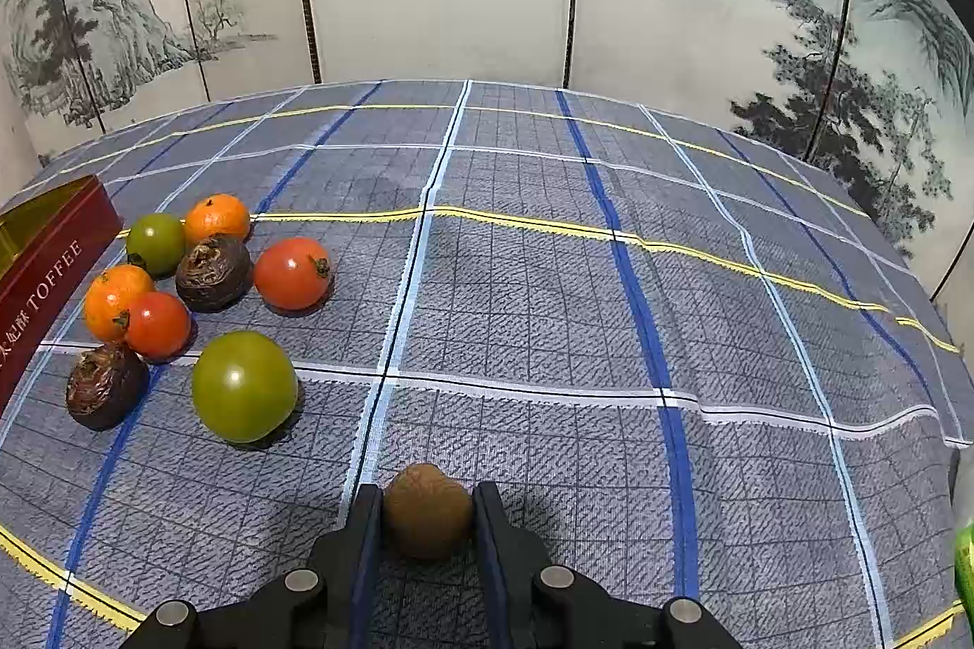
Camera-to-small brown fruit @ 426,507 range?
Options: 17.6 centimetres | 10.7 centimetres | 29.1 centimetres
10.7 centimetres
How much jaw opening does the small brown fruit @ 426,507 require?
Options: 4.0 centimetres | 2.5 centimetres
2.5 centimetres
